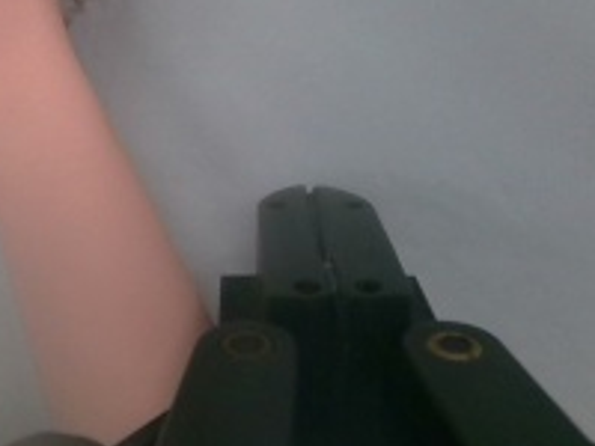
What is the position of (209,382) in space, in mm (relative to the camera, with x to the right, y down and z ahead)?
(-9, 16, 66)

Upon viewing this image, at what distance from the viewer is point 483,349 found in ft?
0.24

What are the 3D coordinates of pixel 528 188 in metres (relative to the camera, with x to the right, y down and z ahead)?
(0.041, -0.006, 0.118)

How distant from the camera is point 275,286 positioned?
8.0 cm

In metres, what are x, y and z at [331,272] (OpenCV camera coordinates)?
(0.004, 0.006, 0.084)

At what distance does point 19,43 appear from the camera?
0.275ft

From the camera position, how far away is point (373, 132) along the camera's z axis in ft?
0.39

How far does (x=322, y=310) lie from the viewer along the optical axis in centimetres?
7.9

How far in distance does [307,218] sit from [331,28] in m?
0.04

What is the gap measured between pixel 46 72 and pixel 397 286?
5.6 centimetres

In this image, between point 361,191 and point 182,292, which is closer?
point 182,292

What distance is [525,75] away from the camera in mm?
120

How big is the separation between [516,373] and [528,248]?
0.171 ft

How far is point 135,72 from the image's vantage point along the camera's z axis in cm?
12.1

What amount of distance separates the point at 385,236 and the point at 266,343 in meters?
0.03

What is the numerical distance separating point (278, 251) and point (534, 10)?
7.3 centimetres

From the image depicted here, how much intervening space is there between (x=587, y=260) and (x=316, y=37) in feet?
0.20

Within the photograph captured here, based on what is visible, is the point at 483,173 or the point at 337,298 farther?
the point at 483,173

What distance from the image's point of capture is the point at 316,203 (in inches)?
4.62

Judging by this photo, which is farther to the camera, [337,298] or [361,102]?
[361,102]

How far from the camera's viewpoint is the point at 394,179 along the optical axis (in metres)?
0.12
